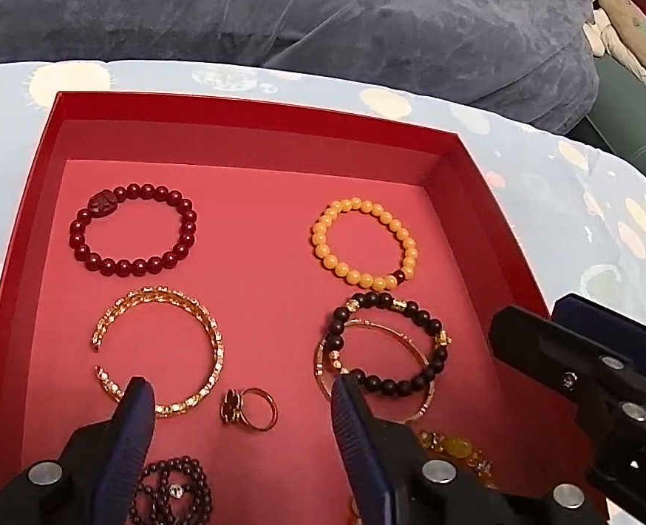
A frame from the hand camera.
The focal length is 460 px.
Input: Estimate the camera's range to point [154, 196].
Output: It's about 23.1 cm away.
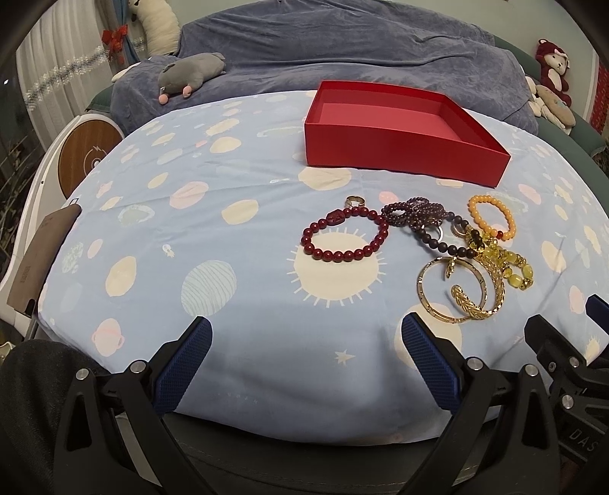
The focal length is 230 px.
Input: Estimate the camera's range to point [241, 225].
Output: It's about 19.8 cm away.
